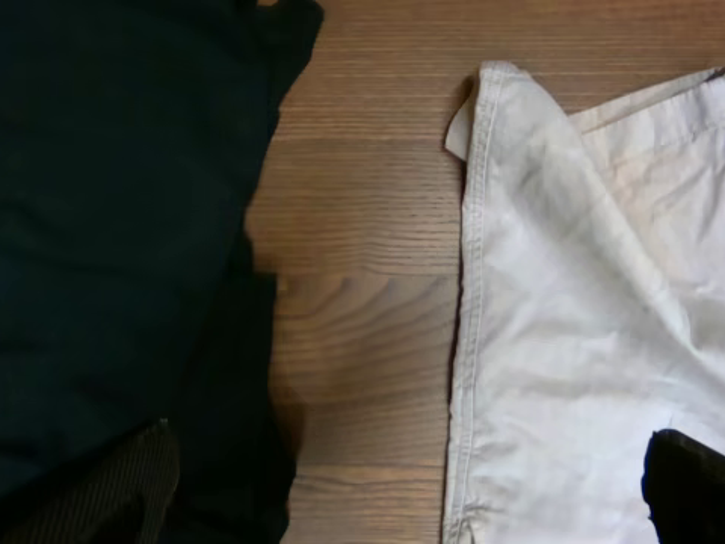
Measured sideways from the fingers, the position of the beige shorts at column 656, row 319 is 0.16 m to the right.
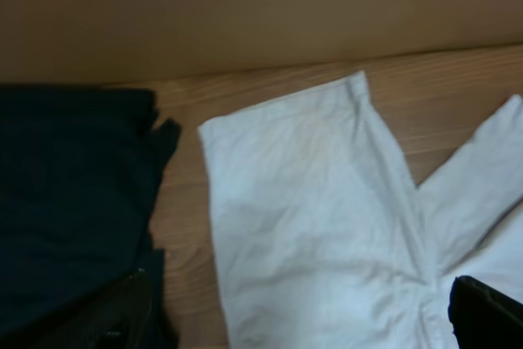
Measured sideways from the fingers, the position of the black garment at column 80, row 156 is 0.29 m to the left.
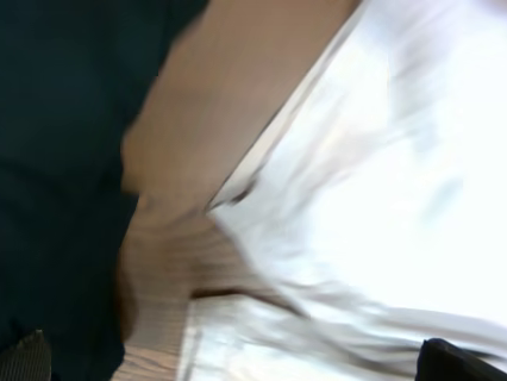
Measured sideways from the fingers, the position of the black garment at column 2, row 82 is 0.15 m to the left.
